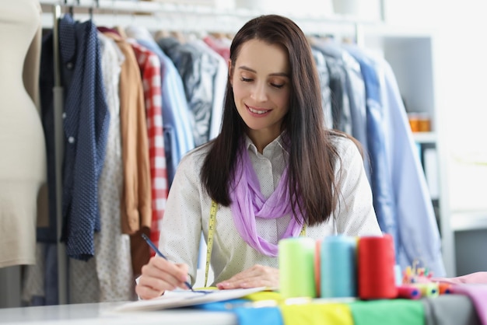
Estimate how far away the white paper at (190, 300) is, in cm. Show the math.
Edges: (114, 308), (266, 288)
Physical span ≈ 26.2 cm
Span in pixels = sqrt((266 - 114)^2 + (308 - 288)^2) = 153 px
Focal length ≈ 750 px
Distance from the camera = focal length * physical span / span in pixels = 750 * 26.2 / 153 = 128.4 cm
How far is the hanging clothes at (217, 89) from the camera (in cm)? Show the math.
Edges: (197, 40), (215, 137)
Physical span ≈ 38.5 cm
Span in pixels = sqrt((215 - 197)^2 + (137 - 40)^2) = 99 px
Distance from the camera = focal length * physical span / span in pixels = 750 * 38.5 / 99 = 291.7 cm
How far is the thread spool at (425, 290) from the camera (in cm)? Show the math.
Edges: (412, 285), (436, 283)
Physical span ≈ 4.2 cm
Span in pixels = sqrt((436 - 412)^2 + (285 - 283)^2) = 24 px
Distance from the camera = focal length * physical span / span in pixels = 750 * 4.2 / 24 = 131.2 cm
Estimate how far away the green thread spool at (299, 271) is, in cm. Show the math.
Edges: (297, 237), (298, 296)
Physical span ≈ 10.1 cm
Span in pixels = sqrt((298 - 297)^2 + (296 - 237)^2) = 59 px
Distance from the camera = focal length * physical span / span in pixels = 750 * 10.1 / 59 = 128.4 cm
